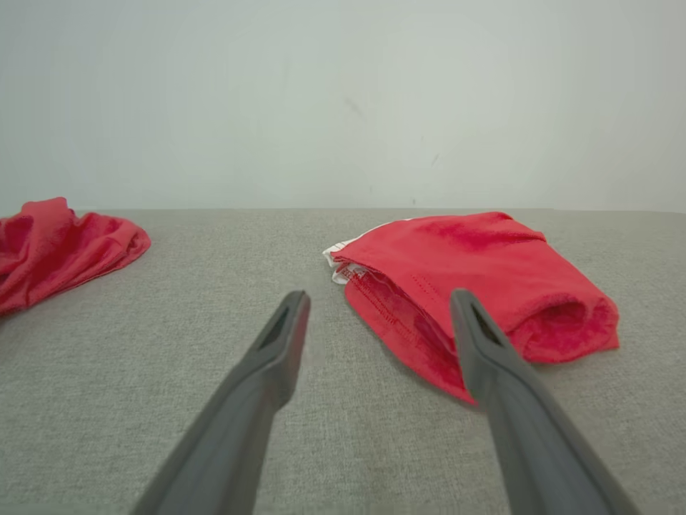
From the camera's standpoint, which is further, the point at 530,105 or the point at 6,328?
the point at 530,105

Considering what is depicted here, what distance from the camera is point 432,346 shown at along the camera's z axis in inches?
7.58

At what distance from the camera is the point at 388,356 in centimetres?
21.1

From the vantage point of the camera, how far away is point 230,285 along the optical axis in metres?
0.265

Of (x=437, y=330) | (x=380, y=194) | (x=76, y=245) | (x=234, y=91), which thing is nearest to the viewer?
(x=437, y=330)

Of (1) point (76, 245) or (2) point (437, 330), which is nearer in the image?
(2) point (437, 330)

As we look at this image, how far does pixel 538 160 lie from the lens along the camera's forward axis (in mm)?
686

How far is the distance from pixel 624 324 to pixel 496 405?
24.5 cm

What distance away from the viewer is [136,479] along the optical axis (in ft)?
0.513

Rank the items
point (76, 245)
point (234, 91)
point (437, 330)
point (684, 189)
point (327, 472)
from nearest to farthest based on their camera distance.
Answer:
point (327, 472), point (437, 330), point (76, 245), point (234, 91), point (684, 189)

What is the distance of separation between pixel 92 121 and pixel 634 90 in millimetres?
966

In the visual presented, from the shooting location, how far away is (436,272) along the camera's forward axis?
0.209 m

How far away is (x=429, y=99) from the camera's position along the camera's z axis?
598 mm

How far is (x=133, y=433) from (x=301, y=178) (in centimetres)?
53.0

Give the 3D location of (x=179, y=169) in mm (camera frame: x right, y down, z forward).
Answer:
(-277, -150, 621)

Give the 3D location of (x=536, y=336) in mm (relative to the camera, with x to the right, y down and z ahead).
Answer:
(111, 46, 197)

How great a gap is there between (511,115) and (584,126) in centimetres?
16.8

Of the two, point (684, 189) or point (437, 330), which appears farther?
point (684, 189)

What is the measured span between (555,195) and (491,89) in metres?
0.292

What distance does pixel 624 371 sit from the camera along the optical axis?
208 mm

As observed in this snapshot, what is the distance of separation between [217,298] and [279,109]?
42.8 centimetres

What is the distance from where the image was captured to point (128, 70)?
53.4cm

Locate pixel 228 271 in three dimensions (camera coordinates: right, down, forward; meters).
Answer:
(-0.088, 0.010, 0.282)
